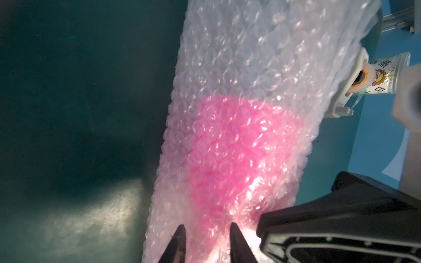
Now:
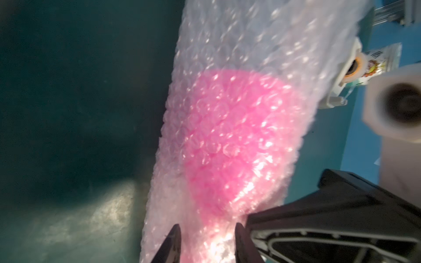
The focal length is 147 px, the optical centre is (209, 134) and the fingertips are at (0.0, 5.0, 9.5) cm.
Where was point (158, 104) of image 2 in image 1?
[160, 116]
